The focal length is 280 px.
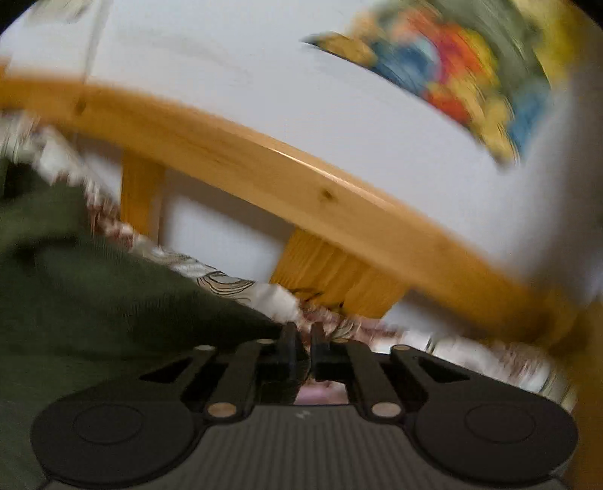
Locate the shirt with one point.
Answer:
(105, 293)

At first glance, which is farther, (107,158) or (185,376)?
(107,158)

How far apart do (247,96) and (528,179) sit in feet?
1.100

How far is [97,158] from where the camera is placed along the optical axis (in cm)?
26.9

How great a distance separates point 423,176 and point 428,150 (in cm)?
3.0

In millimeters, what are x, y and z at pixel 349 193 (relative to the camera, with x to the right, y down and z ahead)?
(36, -63, 236)

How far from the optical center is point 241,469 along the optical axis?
39 millimetres

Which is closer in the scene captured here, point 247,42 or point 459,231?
point 247,42

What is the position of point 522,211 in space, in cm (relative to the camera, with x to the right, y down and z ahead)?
(25.7, -6.6, 26.2)

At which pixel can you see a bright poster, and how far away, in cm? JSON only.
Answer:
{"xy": [452, 75], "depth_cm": 20.9}

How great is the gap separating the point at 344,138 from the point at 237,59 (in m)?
0.155

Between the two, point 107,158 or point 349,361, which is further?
point 107,158

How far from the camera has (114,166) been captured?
0.278 meters

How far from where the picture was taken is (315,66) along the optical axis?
239mm

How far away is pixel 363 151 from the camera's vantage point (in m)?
0.279

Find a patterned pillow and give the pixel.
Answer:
(226,279)

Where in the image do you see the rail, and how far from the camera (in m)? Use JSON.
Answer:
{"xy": [302, 184], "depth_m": 0.241}

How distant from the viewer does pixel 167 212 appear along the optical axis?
0.309 m

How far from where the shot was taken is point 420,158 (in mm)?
268

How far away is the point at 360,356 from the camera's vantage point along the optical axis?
8.8cm

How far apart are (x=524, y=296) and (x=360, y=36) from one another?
32.4 centimetres
